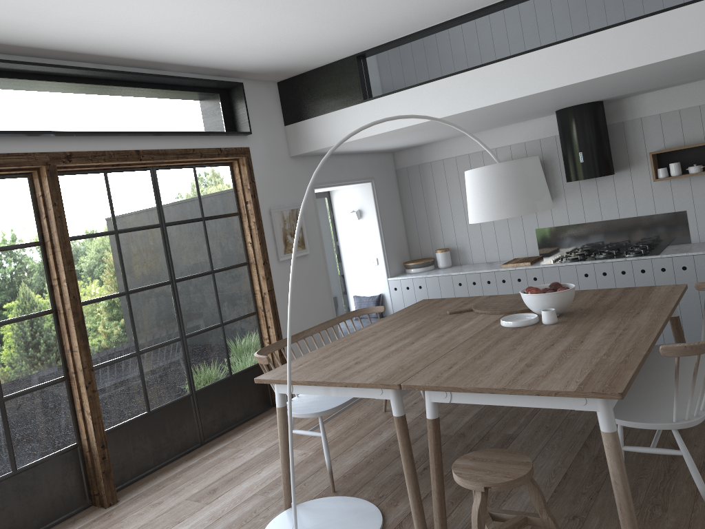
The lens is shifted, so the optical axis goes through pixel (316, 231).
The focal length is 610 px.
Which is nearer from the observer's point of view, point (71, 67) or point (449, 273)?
point (71, 67)

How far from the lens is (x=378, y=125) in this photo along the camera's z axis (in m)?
5.03

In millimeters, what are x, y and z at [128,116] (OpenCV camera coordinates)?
(-1378, -842, 4426)

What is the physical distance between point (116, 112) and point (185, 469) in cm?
256

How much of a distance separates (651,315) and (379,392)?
1541mm

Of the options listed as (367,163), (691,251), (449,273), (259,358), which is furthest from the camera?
(367,163)

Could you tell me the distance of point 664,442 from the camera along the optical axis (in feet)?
11.1

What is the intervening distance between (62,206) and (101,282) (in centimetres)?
61

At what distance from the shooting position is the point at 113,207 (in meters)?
4.26

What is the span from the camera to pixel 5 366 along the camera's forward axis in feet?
11.7

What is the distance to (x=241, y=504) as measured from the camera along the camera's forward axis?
139 inches

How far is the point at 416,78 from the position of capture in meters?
4.85

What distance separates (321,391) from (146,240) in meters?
1.96

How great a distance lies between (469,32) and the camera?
4.55 meters

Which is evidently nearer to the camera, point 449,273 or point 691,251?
point 691,251

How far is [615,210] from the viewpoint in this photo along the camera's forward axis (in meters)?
5.78

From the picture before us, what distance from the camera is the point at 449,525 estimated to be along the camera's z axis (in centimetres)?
292

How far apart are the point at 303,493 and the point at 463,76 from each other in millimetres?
3084

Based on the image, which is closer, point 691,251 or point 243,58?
point 243,58

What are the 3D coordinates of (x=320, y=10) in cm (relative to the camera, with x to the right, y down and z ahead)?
(2, -139, 384)

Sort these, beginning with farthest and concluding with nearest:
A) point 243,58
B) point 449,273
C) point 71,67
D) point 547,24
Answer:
point 449,273 → point 243,58 → point 547,24 → point 71,67

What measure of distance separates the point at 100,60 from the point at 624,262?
14.8ft

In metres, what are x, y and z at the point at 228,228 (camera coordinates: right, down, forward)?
(-0.74, -0.03, 5.11)
